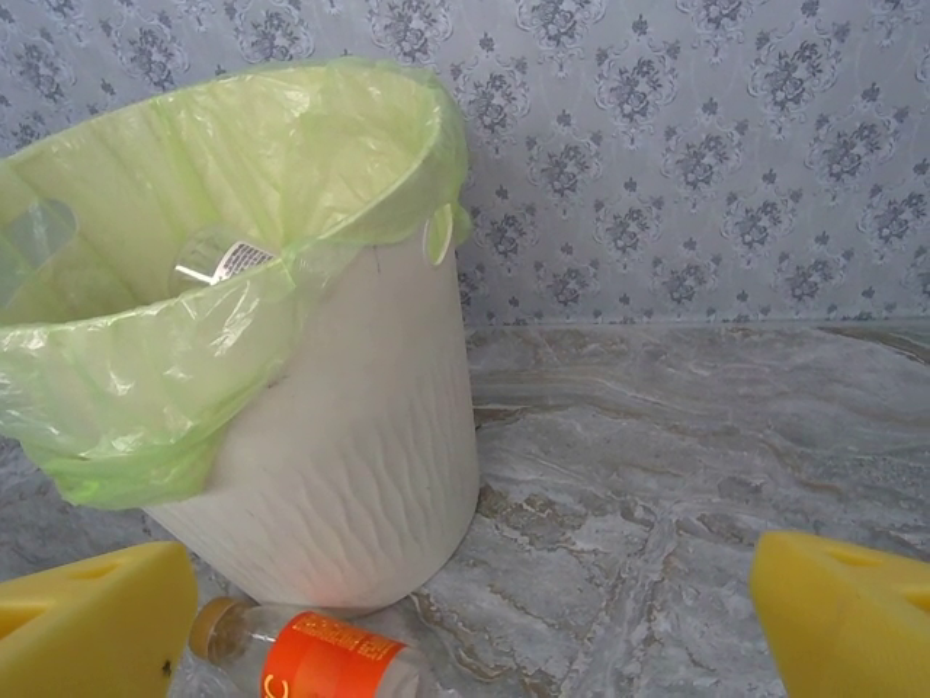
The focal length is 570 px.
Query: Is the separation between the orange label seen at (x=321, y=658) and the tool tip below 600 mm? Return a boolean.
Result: true
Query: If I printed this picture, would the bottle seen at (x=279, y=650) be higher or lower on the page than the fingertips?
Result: lower
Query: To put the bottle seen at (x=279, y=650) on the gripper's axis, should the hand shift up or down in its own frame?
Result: down
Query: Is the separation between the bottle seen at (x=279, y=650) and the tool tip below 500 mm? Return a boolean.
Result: true
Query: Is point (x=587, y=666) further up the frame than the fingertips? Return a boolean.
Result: false
